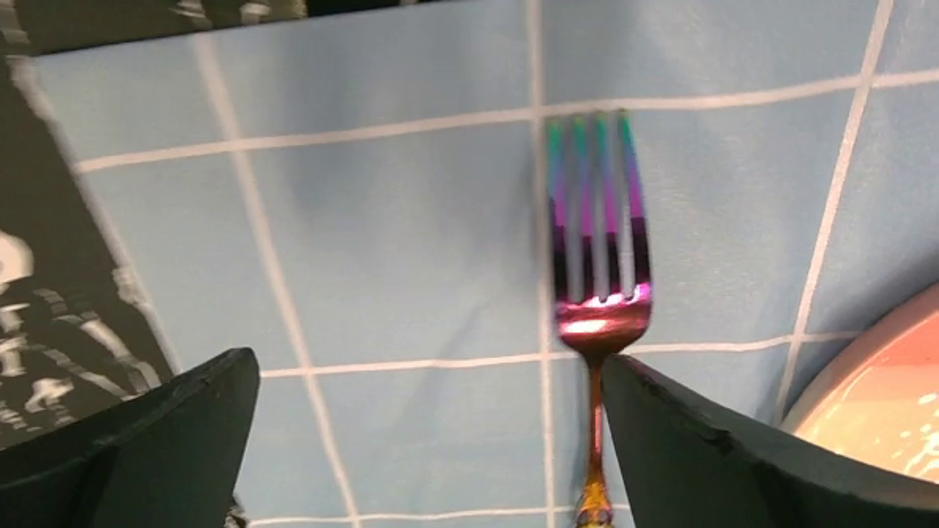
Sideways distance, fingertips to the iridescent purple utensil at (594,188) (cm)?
4.5 centimeters to the right

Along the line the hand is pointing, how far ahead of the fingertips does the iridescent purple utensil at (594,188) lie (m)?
~0.049 meters

